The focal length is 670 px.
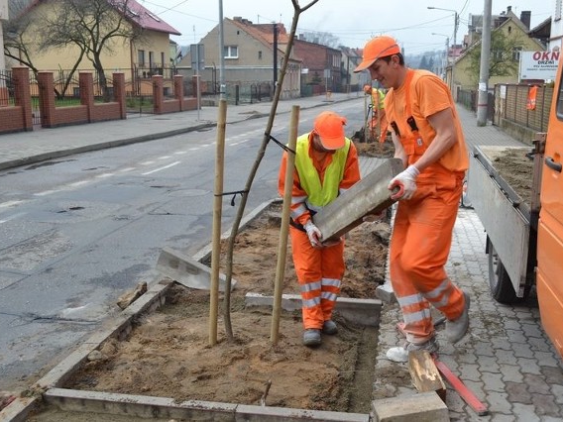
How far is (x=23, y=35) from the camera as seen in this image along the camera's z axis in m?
43.2

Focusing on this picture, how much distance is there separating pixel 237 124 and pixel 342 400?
26363mm

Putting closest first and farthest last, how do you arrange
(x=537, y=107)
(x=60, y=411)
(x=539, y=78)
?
(x=60, y=411) < (x=537, y=107) < (x=539, y=78)

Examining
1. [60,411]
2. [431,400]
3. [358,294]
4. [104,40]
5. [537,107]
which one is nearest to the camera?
[431,400]

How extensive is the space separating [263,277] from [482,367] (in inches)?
105

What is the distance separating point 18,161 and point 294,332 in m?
12.5

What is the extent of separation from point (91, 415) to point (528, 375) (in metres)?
2.57

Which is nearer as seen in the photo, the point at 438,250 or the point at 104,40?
the point at 438,250

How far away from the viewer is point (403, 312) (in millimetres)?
4113

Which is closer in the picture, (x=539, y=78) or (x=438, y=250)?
(x=438, y=250)

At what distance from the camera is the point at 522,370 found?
402 cm

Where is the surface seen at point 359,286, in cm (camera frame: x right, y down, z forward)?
(70, 68, 596)

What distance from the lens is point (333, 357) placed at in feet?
14.8

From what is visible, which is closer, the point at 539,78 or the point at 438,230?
the point at 438,230

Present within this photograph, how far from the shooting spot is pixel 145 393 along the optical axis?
4006 millimetres

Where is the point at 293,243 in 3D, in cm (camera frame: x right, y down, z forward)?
(9, 22, 464)

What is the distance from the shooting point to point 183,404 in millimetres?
3726

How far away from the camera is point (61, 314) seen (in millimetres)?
5739

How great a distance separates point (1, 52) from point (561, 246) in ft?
101

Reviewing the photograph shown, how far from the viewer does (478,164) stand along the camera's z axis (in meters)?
6.22

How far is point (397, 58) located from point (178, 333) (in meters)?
2.56

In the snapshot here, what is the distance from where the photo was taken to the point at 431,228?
3.82 m

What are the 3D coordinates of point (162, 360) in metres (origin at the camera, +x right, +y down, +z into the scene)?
(-0.80, 1.00, 4.47)
